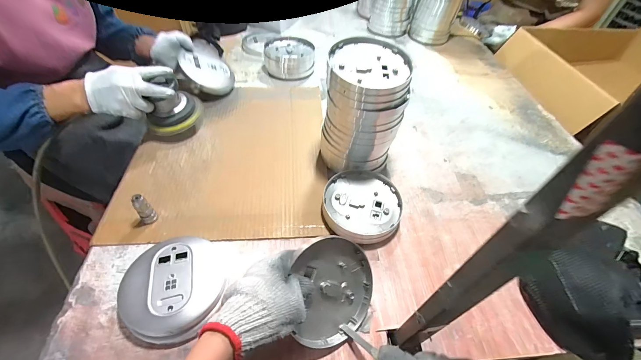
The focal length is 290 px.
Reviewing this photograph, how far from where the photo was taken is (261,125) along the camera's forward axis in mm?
638

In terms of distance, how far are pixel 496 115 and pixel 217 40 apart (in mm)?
811

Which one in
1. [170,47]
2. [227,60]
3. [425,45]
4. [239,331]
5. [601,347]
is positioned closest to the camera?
[239,331]

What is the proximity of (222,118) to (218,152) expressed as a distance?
0.106 metres

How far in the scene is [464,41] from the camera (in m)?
1.004

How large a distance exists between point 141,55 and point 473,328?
84.9cm

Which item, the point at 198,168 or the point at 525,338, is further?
the point at 198,168

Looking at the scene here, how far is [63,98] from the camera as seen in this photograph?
1.618 feet

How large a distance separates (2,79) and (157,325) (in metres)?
0.489

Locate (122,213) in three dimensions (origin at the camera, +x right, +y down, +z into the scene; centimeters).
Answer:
(-32.4, 5.5, 47.8)

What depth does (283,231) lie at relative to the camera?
1.602 ft

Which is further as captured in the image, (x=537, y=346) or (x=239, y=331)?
(x=537, y=346)

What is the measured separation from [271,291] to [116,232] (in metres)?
0.307

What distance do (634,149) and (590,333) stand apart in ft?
1.308

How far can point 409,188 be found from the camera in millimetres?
572

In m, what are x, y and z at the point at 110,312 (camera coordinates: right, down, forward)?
(-0.279, 0.177, 0.390)

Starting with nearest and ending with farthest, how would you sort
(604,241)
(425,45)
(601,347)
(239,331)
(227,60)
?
(239,331) < (601,347) < (604,241) < (227,60) < (425,45)

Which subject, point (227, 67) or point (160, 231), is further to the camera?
point (227, 67)

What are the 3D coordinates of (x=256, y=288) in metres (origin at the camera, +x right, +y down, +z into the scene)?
(-0.069, 0.117, 0.314)

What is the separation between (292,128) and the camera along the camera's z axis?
638mm

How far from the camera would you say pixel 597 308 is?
0.375 metres

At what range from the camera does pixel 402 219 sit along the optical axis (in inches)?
20.49

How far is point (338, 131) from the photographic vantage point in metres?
0.514
